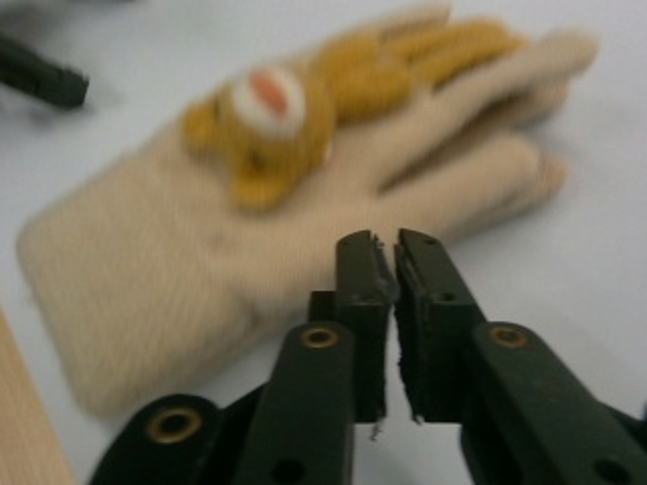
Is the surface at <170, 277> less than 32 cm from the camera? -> yes
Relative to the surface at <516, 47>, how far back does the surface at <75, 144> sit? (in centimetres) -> approximately 4.7 cm
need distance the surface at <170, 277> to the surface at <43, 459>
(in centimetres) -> approximately 8.0 cm
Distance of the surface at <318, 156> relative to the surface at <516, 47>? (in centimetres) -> approximately 9.5 cm
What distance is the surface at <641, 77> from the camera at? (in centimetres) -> approximately 18.4 cm
